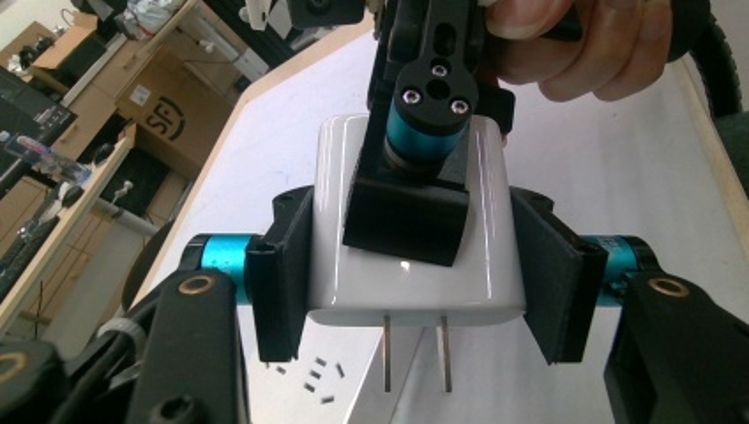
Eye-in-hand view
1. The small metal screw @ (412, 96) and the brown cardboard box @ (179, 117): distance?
around 2.733 meters
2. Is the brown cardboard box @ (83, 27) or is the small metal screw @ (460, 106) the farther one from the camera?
the brown cardboard box
